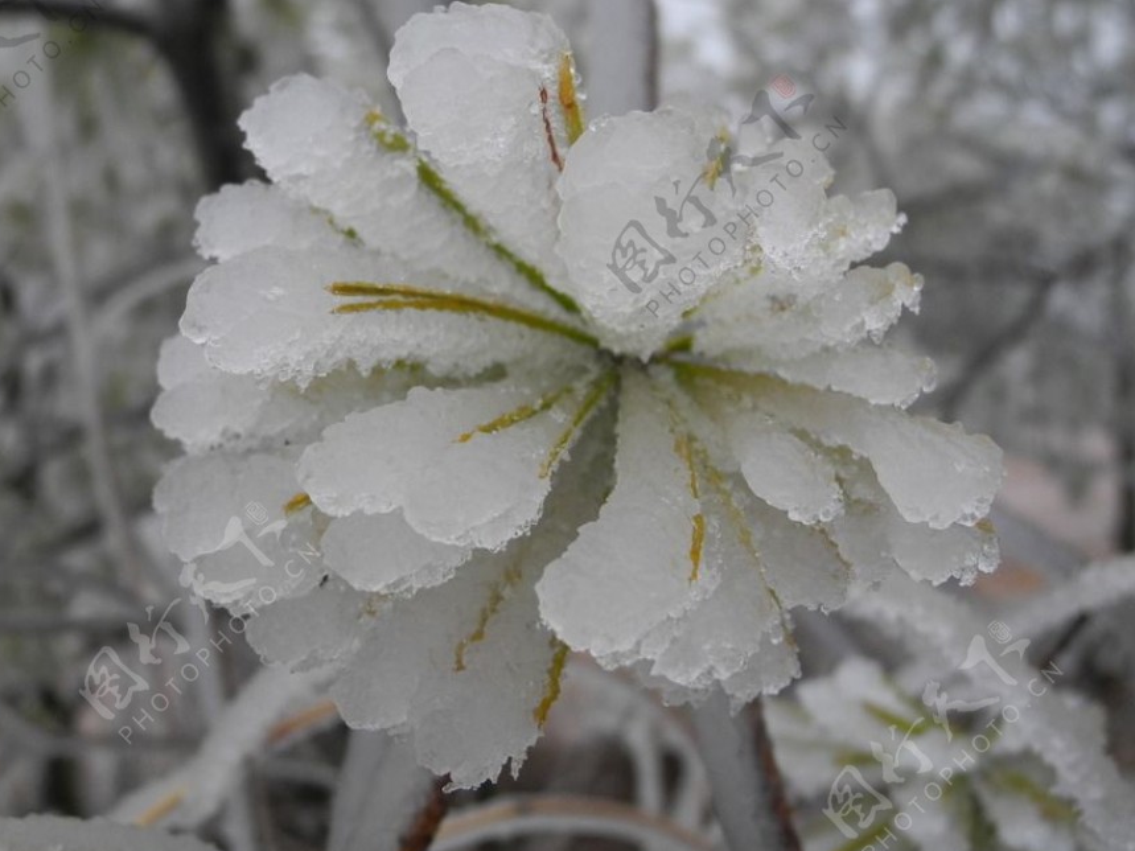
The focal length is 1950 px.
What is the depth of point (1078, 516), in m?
0.541
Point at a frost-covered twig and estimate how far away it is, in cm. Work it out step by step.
Position in the image: (83, 353)
Endpoints: (40, 106), (135, 591)
Size in pixels = √((135 - 40)² + (591 - 106)²) = 494 px
Actual size ≈ 14.4 cm
Depth = focal length × actual size / size in pixels = 1950 × 14.4 / 494 = 56.8 cm
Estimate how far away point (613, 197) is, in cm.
30.6
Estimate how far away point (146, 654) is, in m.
0.542
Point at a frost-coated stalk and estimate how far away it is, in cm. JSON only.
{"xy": [744, 782], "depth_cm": 35.6}
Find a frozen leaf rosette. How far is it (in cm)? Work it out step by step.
Position in the image: (547, 397)
Endpoints: (160, 360), (998, 455)
Size in pixels = √((998 - 160)² + (455 - 360)²) = 843 px
Actual size ≈ 13.5 cm
Depth = focal length × actual size / size in pixels = 1950 × 13.5 / 843 = 31.2 cm
